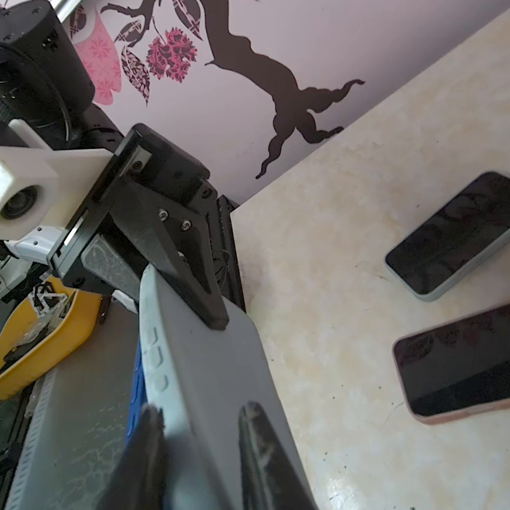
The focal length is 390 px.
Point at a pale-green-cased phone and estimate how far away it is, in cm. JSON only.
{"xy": [467, 234], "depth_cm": 40.2}
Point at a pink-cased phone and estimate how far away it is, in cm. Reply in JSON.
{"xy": [506, 354], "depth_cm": 31.7}
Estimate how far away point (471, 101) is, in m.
0.520
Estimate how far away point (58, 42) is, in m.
0.260
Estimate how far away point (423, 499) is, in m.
0.304
